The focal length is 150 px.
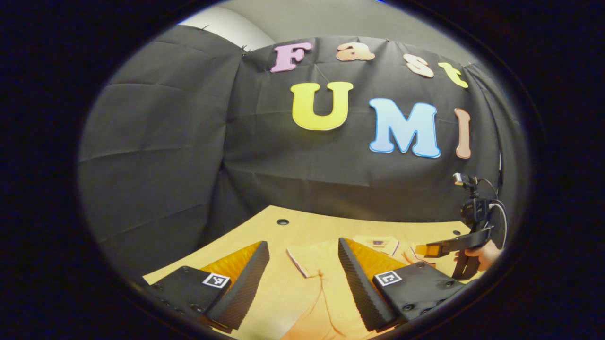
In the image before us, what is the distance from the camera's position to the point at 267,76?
3.044 feet

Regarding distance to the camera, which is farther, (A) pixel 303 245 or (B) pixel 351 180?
(B) pixel 351 180

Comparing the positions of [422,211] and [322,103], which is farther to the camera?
[322,103]

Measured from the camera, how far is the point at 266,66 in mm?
946

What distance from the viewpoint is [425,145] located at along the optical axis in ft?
1.93

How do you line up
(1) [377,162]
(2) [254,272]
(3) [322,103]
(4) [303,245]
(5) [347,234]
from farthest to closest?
(3) [322,103] → (1) [377,162] → (5) [347,234] → (4) [303,245] → (2) [254,272]

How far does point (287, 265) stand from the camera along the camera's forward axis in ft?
1.23

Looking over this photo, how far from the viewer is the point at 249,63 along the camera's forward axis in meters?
0.96

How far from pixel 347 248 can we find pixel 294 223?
0.58 meters

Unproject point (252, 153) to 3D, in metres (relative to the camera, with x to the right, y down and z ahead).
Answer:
(-0.332, -0.152, 0.950)

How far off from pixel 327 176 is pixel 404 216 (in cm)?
50.3

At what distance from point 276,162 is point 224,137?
53.9cm

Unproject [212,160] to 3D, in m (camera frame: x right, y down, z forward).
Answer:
(-0.645, -0.107, 0.943)

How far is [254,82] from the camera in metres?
0.95

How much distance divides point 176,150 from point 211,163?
30.3 cm

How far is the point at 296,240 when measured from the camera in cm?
51.8

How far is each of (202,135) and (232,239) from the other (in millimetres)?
804

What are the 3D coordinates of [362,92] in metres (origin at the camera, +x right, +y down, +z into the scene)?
(0.360, -0.552, 0.732)

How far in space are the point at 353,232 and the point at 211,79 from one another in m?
1.47

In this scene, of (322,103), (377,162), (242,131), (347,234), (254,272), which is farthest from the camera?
(242,131)

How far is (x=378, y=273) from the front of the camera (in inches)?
2.78

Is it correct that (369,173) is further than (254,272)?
Yes

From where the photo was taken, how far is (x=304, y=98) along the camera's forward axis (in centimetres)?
83.5
